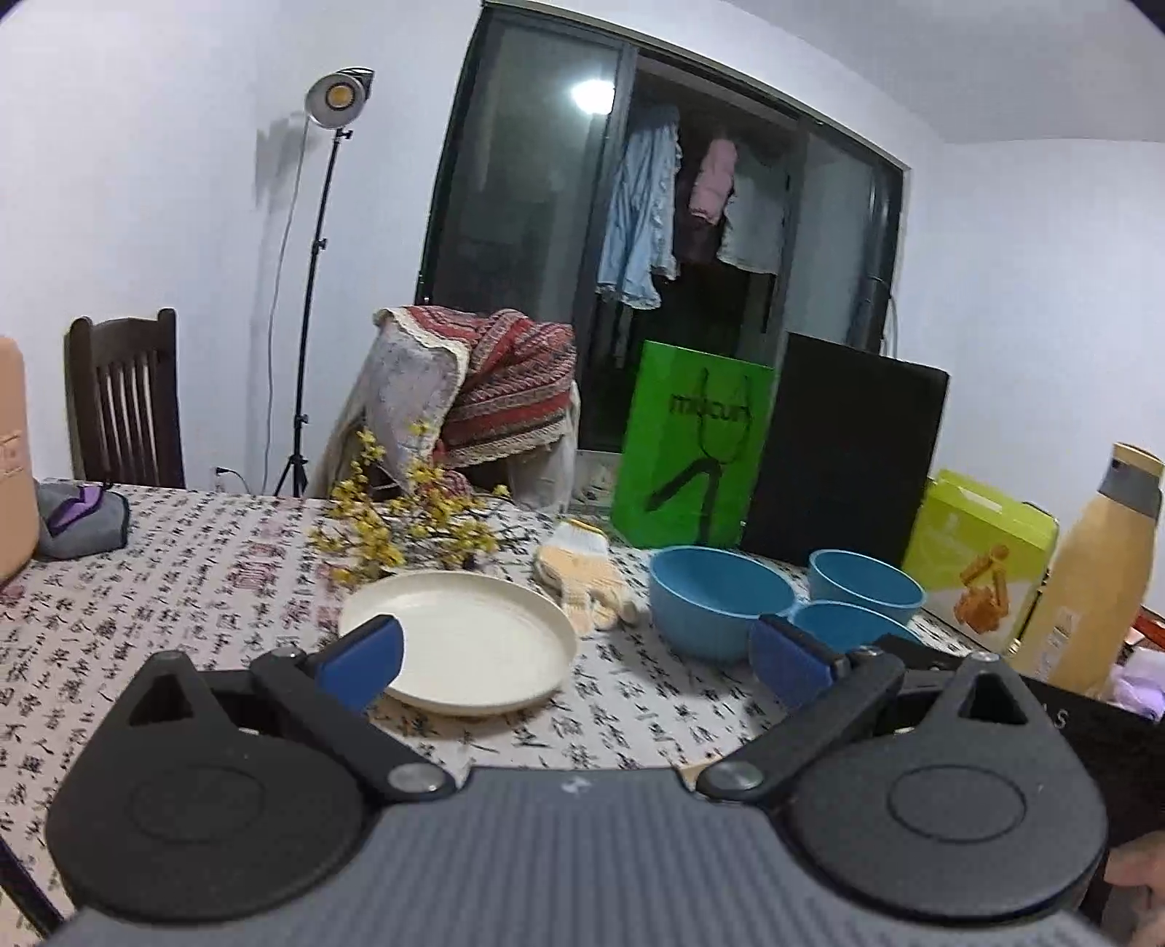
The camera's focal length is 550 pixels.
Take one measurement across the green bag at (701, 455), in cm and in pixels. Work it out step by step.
Actual span ≈ 19.6 cm
Edge pixels: (624, 439), (757, 467)
Apparent span = √((757 - 624)² + (467 - 439)²) = 136 px
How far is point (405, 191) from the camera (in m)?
1.656
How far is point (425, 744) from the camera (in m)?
0.328
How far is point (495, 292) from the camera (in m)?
2.036
